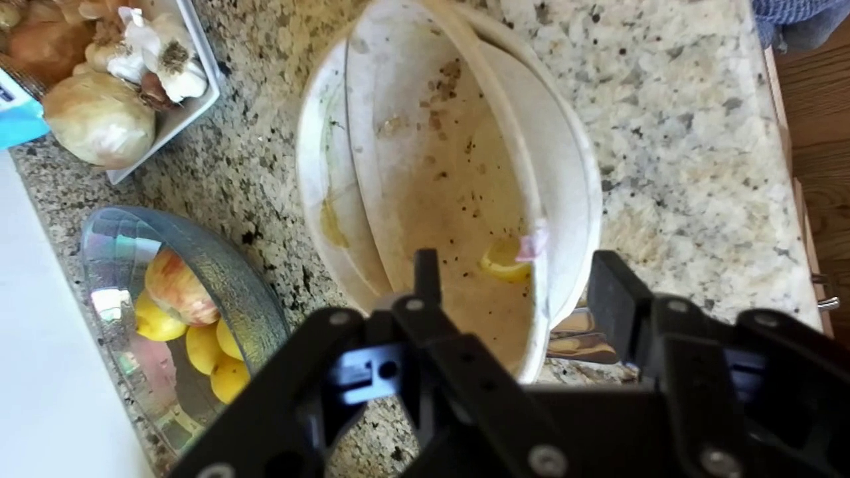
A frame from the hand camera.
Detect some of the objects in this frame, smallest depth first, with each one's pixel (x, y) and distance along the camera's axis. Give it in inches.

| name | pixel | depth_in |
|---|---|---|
| garlic bulb | [167, 50] | 15.8 |
| yellow onion | [101, 119] | 17.2 |
| red yellow apple | [169, 282] | 17.6 |
| garlic bulb | [107, 52] | 17.8 |
| yellow lemon | [226, 341] | 18.3 |
| white rectangular dish | [170, 123] | 18.5 |
| yellow lemon | [229, 376] | 18.9 |
| yellow onion | [50, 51] | 18.9 |
| yellow lemon | [203, 348] | 19.7 |
| yellow lemon | [152, 322] | 19.9 |
| blue glass bowl | [171, 403] | 21.5 |

